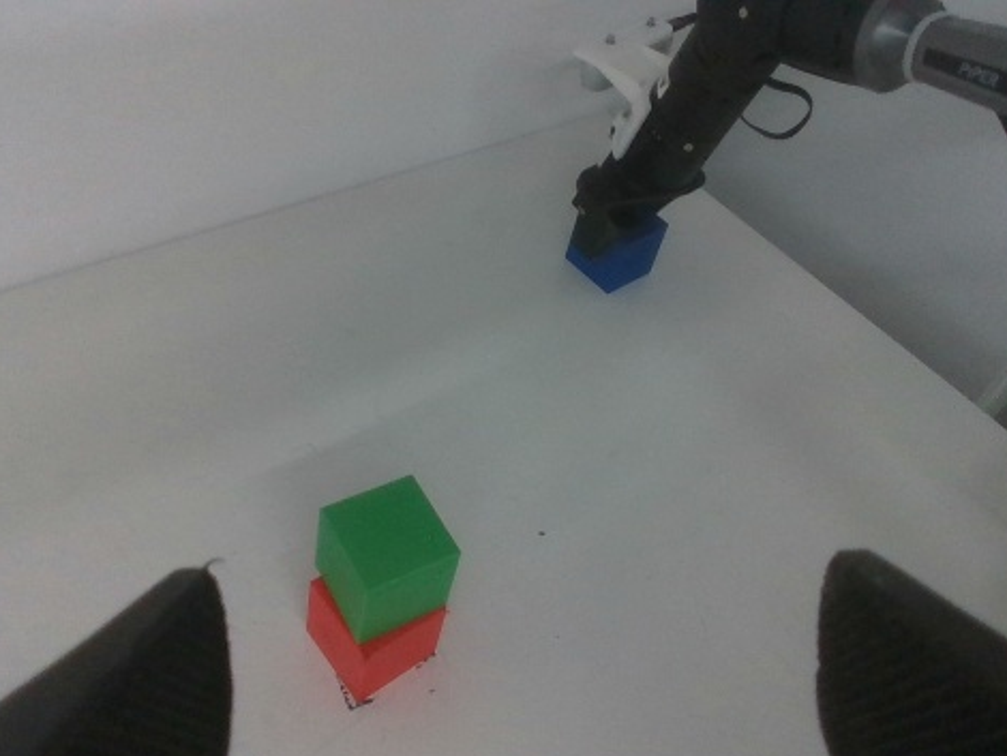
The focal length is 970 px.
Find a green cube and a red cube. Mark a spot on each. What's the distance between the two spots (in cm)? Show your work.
Green cube: pixel (388, 553), depth ≈ 42.8 cm
Red cube: pixel (369, 662), depth ≈ 46.3 cm
Offset across the image ≈ 5.9 cm
Depth offset = 46.3 - 42.8 = 3.5 cm
Straight-line distance = sqrt(offset across the image^2 + depth offset^2) = sqrt(5.9^2 + 3.5^2) = 6.9 cm
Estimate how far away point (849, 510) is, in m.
0.630
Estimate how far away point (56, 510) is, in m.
0.548
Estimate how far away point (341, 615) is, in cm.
45.8
